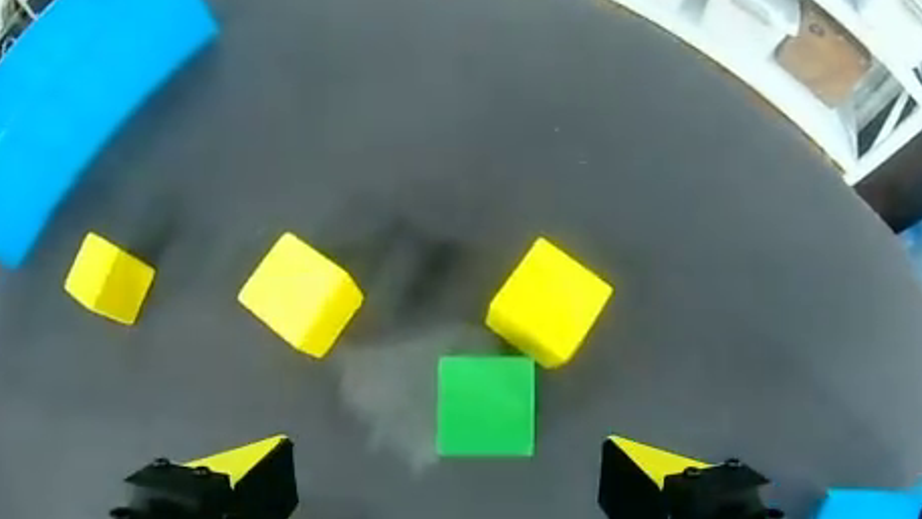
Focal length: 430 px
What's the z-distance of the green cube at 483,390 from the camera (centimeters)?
The green cube at 483,390 sits about 12.2 cm away.
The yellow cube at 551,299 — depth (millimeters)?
It's 130 mm away.
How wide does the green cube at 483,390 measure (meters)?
About 0.028 m across.
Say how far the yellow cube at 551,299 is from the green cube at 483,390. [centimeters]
My estimate is 3.5 cm.
